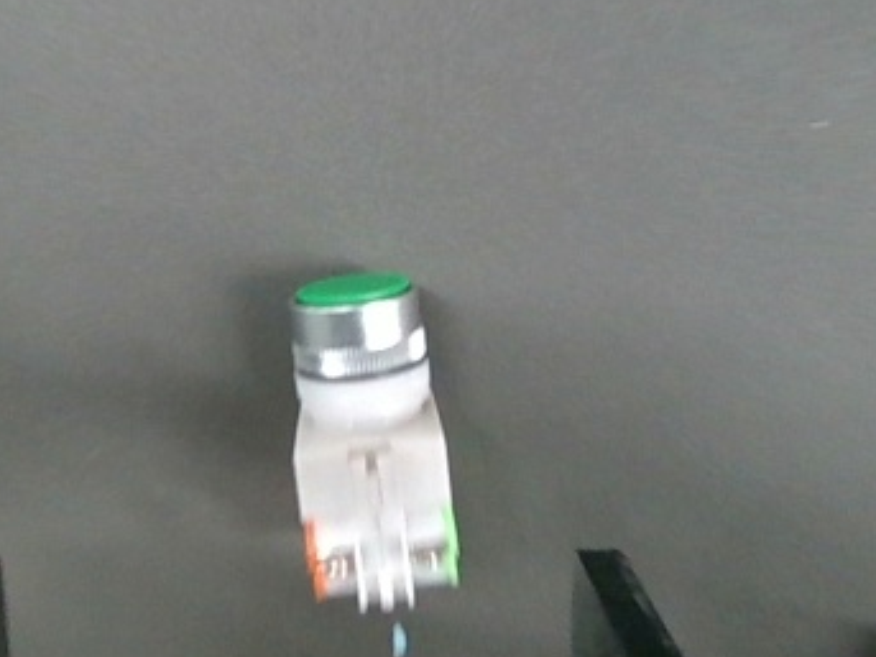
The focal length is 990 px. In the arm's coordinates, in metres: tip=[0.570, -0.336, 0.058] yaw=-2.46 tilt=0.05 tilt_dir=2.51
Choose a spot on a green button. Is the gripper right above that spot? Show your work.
Green button: pixel (361, 446)
Where the gripper would land: (300, 538)
Gap right in the picture ~ 0.012 m
Gap up in the picture ~ 0.018 m
Picture right, in the arm's axes = (cos(yaw), sin(yaw)) = (cos(-2.46), sin(-2.46)) = (-0.777, -0.630)
Picture up, in the arm's axes = (-sin(yaw), cos(yaw)) = (0.630, -0.777)
Move = gap right * picture right + gap up * picture up = 0.012 * (-0.777, -0.630) + 0.018 * (0.630, -0.777) = (0.002, -0.022) m
Target = tip + move = (0.570, -0.336) + (0.002, -0.022) = (0.572, -0.358) m
Length of the move = sqrt(0.002**2 + (-0.022)**2) = 0.022 m
Lined up (within 0.02 m)? 0.022 >= 0.02, so no
